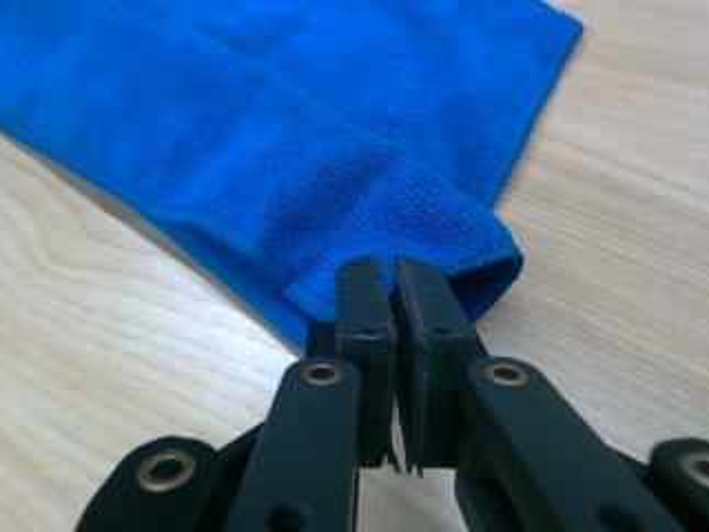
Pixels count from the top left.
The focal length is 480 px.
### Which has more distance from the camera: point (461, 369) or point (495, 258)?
Point (495, 258).

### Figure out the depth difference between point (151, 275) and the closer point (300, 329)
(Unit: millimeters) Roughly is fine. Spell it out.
Thirty-two millimetres.

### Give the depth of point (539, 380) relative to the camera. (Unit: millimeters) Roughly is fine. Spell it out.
Sixty-nine millimetres.

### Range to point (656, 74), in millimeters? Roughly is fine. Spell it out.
One hundred eighty millimetres.

